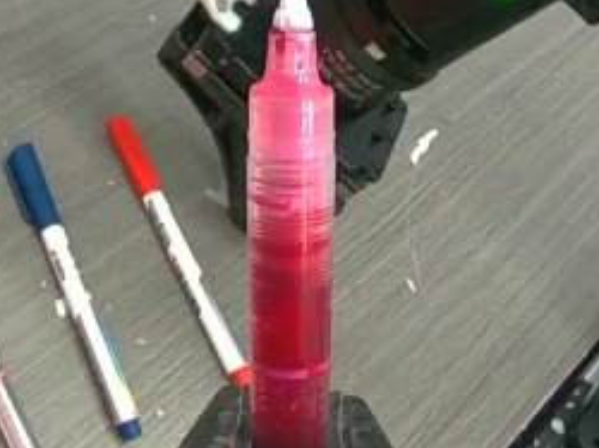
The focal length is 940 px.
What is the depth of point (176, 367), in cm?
42.4
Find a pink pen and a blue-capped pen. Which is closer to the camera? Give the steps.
Pink pen: pixel (291, 144), depth ≈ 10.0 cm
Blue-capped pen: pixel (37, 202), depth ≈ 41.4 cm
Depths: 10.0 < 41.4
Answer: pink pen
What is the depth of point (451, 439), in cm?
47.6
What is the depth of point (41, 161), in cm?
43.3
